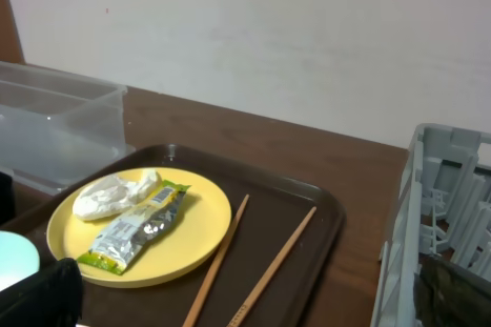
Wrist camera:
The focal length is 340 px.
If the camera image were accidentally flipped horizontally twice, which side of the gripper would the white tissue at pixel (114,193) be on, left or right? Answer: left
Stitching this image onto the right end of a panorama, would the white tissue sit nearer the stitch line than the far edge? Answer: yes
